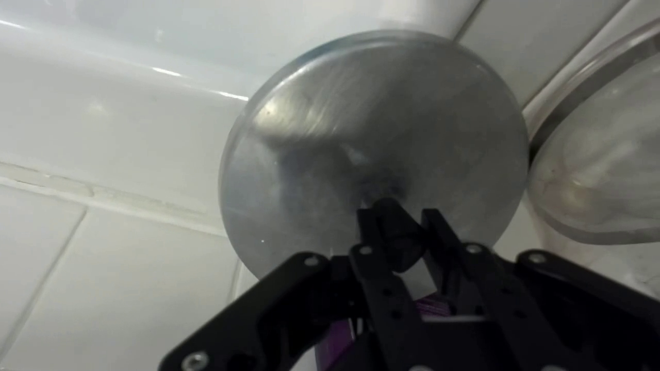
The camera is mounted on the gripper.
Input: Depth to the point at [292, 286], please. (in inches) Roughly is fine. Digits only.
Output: 4
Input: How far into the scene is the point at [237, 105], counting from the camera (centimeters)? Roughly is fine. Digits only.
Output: 21
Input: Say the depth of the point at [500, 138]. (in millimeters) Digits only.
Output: 170
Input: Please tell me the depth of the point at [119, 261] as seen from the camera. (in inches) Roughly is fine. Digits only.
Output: 10
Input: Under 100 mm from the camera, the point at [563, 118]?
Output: No
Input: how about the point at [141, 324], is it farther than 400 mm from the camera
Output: No
